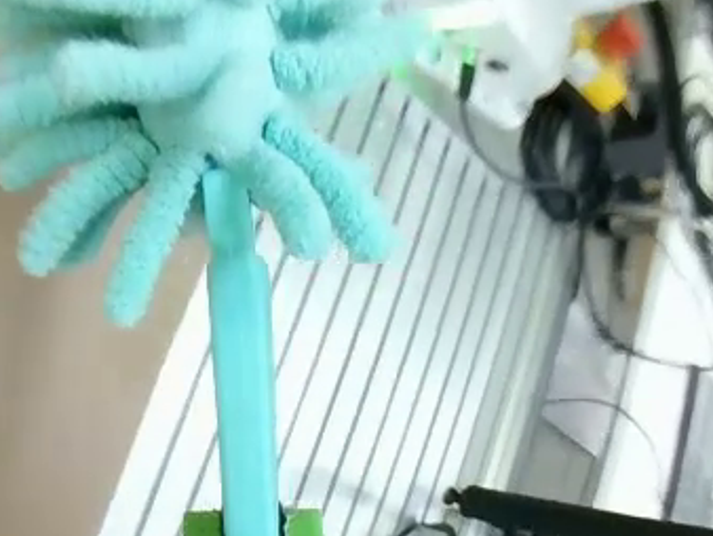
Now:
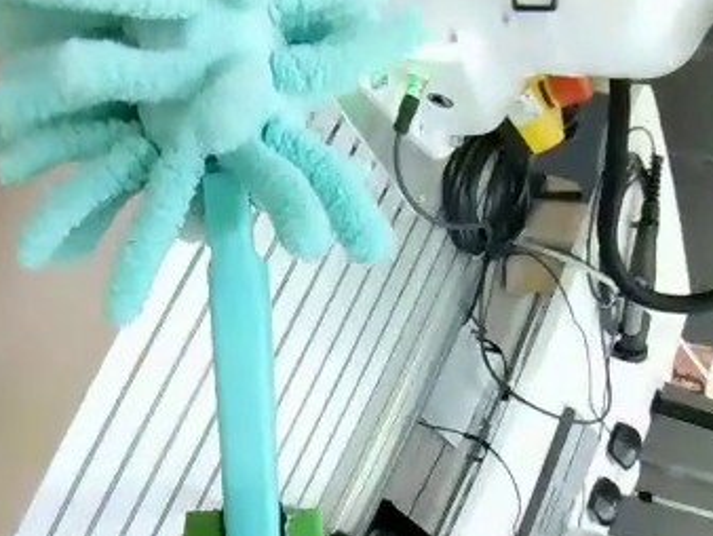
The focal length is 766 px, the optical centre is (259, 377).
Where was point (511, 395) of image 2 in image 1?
[631, 353]
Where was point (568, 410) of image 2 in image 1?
[692, 367]
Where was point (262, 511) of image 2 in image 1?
moved
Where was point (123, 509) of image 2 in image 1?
hidden
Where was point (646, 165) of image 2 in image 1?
out of view
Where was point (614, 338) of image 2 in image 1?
out of view
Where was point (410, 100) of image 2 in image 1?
[468, 70]
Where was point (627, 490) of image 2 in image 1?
out of view
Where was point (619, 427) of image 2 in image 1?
out of view
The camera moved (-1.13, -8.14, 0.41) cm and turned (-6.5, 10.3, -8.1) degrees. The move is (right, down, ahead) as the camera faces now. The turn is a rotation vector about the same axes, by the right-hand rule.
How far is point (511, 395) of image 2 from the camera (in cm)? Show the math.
Match in image 1: (631, 353)
Lens distortion: too large to triangulate
Depth by eye ≈ 74.5 cm
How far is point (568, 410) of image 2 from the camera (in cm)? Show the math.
Match in image 1: (692, 367)
Lens distortion: too large to triangulate
Depth by eye ≈ 82.8 cm
